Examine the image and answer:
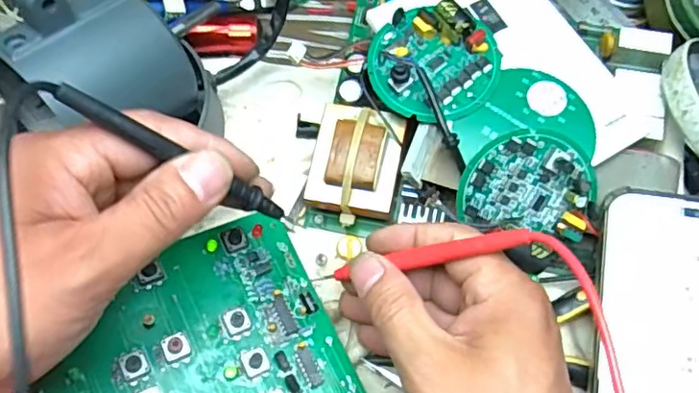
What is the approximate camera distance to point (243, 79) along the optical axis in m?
0.383

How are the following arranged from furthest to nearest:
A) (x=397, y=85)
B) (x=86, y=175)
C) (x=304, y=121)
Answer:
(x=304, y=121)
(x=397, y=85)
(x=86, y=175)

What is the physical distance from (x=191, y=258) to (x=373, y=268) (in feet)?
0.308

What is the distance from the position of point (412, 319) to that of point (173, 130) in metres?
0.122

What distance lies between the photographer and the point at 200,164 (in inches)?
8.86

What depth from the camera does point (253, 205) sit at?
254 millimetres

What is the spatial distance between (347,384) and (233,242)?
0.298 feet

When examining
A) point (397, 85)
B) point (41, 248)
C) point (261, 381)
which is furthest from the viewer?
point (397, 85)

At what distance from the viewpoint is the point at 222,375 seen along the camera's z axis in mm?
284

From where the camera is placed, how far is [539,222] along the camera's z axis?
0.313 metres

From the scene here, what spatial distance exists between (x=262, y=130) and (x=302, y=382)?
15.7 cm

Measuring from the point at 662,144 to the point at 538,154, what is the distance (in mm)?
86

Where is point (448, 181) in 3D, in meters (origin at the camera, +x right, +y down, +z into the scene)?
(0.053, -0.008, 0.322)

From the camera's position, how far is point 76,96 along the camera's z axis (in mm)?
204

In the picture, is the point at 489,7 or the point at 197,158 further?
the point at 489,7

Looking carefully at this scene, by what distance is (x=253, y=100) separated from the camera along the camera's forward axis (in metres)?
0.382

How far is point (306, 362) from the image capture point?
29.5 cm

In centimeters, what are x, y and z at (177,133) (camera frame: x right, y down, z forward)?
(-6.6, -2.4, 23.4)

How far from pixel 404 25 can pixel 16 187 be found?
0.215 metres

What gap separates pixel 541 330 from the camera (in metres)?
0.235

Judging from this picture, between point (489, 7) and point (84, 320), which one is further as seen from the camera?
point (489, 7)

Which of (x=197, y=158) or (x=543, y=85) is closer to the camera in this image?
(x=197, y=158)

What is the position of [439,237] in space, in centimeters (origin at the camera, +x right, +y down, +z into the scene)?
(4.1, 1.9, 27.5)
